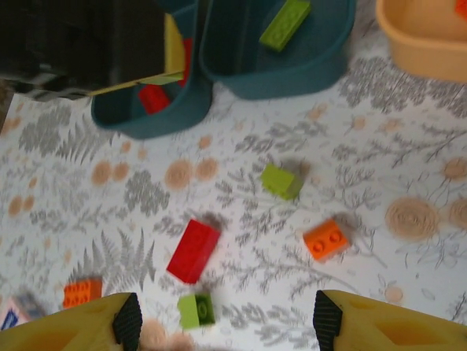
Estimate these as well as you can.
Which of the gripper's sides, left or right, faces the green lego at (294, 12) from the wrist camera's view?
Right.
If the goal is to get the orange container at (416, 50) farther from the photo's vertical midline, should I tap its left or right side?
Left.
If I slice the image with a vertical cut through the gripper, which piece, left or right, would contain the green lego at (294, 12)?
Right.
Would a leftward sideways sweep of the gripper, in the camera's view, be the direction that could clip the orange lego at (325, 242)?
No.
